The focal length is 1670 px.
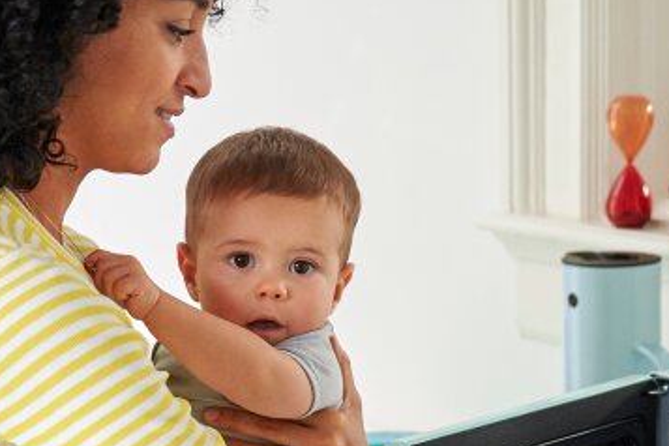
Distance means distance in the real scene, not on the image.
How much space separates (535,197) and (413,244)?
0.29m

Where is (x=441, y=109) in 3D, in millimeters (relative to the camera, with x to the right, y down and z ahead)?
(141, -149, 2206)

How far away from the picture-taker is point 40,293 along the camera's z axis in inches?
36.4

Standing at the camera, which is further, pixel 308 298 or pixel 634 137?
pixel 634 137

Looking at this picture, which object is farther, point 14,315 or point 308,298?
point 308,298

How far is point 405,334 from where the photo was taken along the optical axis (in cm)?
233

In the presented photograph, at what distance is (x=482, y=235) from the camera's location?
216cm

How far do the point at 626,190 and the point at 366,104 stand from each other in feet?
1.76

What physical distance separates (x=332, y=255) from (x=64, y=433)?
0.45 m

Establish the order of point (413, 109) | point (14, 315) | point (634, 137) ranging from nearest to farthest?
point (14, 315) < point (634, 137) < point (413, 109)

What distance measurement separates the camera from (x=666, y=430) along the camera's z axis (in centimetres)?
139

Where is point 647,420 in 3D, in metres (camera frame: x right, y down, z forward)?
(0.26, 0.17, 1.39)

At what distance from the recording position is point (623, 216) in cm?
189

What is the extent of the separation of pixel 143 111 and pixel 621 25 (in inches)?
39.0

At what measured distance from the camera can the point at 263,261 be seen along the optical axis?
131 cm

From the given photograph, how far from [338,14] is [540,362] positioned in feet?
1.91

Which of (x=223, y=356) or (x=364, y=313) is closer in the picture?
(x=223, y=356)

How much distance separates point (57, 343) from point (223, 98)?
5.11ft

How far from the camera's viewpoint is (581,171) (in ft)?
6.41

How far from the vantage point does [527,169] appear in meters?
2.02

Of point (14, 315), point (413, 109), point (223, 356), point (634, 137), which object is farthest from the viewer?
point (413, 109)

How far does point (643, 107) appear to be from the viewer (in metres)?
1.86

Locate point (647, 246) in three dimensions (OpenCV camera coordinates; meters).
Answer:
(0.35, 0.03, 1.84)
